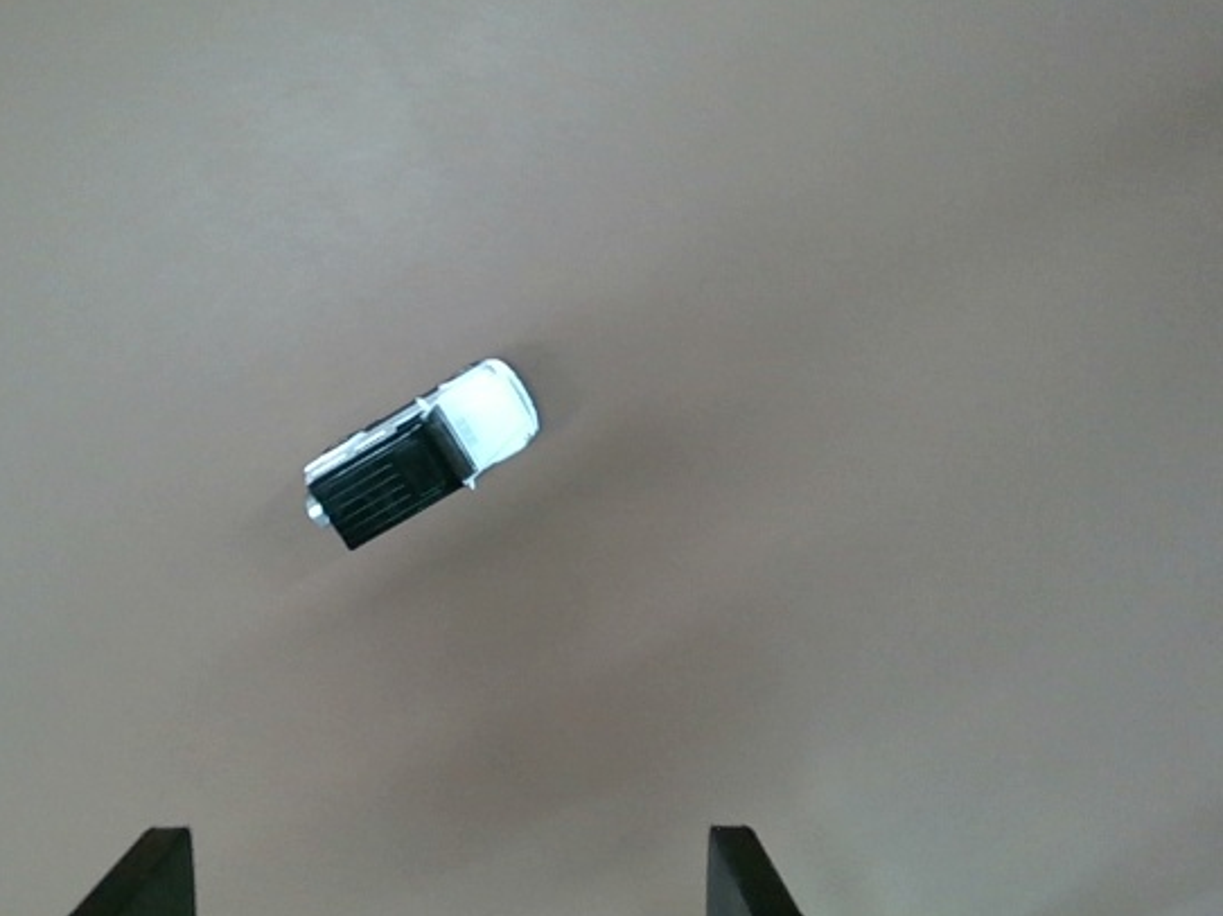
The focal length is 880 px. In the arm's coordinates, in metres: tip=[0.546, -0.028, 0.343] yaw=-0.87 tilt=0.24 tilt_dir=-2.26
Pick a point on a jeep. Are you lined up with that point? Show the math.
Jeep: pixel (420, 456)
Spot straight below the gripper: (461, 442)
Gap right in the image ≈ -0.021 m
Gap up in the image ≈ -0.005 m
Image right, in the arm's axes = (cos(yaw), sin(yaw)) = (cos(-0.87), sin(-0.87)) = (0.645, -0.764)
Image up, in the arm's axes = (-sin(yaw), cos(yaw)) = (0.764, 0.645)
Move = gap right × image right + gap up × image up = -0.021 × (0.645, -0.764) + (-0.005) × (0.764, 0.645) = (-0.017, 0.013) m
Target = tip + move = (0.546, -0.028) + (-0.017, 0.013) = (0.529, -0.015) m
Length of the move = √((-0.017)² + 0.013²) = 0.021 m
Lined up (within 0.02 m)? 0.021 ≥ 0.02, so no
